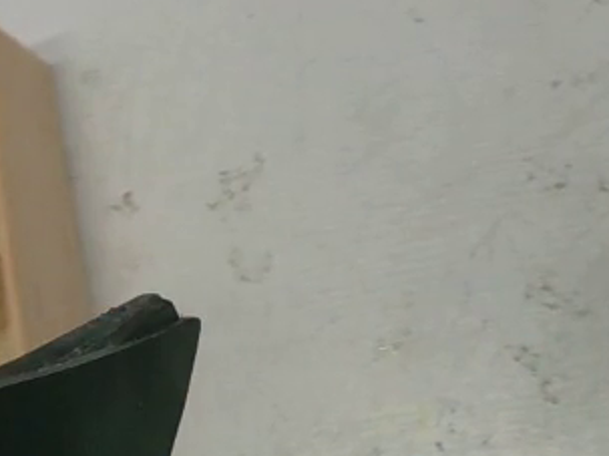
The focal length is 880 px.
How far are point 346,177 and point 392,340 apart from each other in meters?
0.09

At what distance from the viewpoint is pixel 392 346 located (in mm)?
391

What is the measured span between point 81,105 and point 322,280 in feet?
0.68

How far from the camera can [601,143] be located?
1.242 feet

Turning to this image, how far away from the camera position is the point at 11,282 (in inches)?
17.04

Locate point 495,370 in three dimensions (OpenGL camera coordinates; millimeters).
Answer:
(82, -61, -364)

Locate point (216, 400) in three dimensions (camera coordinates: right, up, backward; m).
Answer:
(-0.039, -0.081, -0.422)

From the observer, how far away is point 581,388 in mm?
344

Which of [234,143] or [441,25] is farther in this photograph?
[234,143]

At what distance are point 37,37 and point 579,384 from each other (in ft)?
1.34

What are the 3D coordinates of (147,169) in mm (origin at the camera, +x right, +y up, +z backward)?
(-83, 32, -496)

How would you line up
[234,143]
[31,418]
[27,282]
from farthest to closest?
[234,143], [27,282], [31,418]

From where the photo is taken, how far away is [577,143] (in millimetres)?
384

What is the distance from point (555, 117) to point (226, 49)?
0.20m

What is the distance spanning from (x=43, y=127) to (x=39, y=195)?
0.06 metres

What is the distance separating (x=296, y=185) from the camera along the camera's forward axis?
44.7 centimetres

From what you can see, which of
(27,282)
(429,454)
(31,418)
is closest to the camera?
(31,418)

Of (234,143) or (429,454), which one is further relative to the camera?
(234,143)

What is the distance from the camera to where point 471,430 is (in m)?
0.36

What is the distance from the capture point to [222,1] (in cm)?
51.9

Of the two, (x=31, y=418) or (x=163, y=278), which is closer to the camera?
(x=31, y=418)

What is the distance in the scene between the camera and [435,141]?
419 mm

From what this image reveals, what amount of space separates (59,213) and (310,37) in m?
0.17
